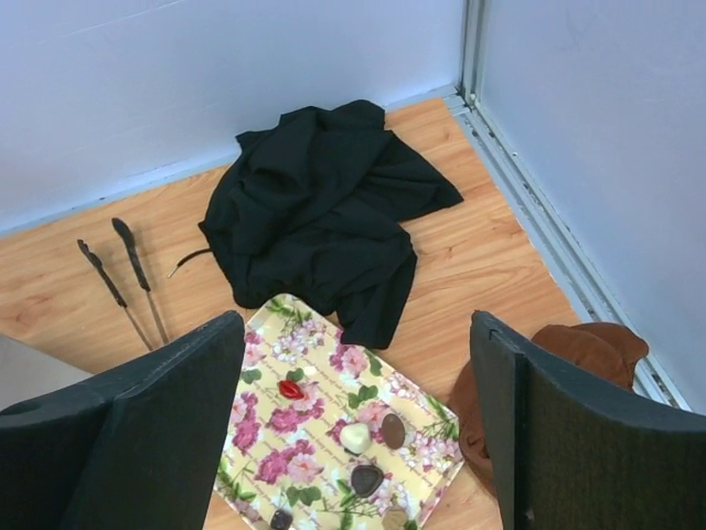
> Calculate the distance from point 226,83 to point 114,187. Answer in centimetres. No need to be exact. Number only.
25
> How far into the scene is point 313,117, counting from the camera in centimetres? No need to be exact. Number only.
68
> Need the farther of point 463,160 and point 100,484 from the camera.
point 463,160
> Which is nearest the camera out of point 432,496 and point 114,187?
point 432,496
